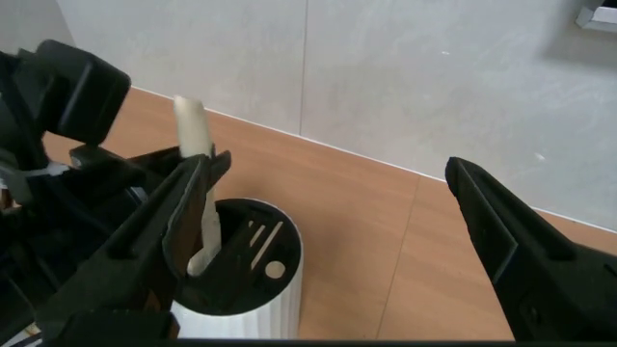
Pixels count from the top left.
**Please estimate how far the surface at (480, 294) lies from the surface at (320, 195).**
About 12.6 in.

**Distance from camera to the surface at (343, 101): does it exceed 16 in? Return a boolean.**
True

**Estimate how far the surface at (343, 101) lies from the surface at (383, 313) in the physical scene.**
About 16.4 in.

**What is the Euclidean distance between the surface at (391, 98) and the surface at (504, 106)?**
About 7.7 in.

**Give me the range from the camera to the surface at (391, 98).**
About 24.5 in.

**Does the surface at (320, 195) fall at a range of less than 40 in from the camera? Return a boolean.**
True

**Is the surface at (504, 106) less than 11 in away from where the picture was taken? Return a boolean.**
False

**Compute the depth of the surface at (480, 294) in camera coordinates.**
About 19.0 in.

